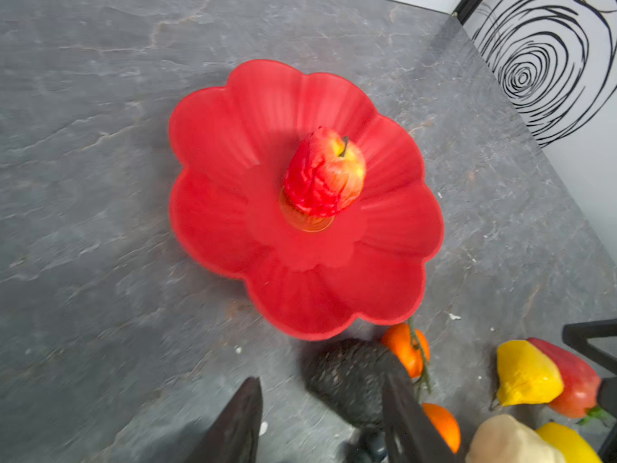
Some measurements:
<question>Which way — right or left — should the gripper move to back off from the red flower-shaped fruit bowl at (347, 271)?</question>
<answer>Left</answer>
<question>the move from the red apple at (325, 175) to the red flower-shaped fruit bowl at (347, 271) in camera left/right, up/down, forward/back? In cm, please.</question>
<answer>2.1 cm to the right, 8.0 cm down, 3.7 cm forward</answer>
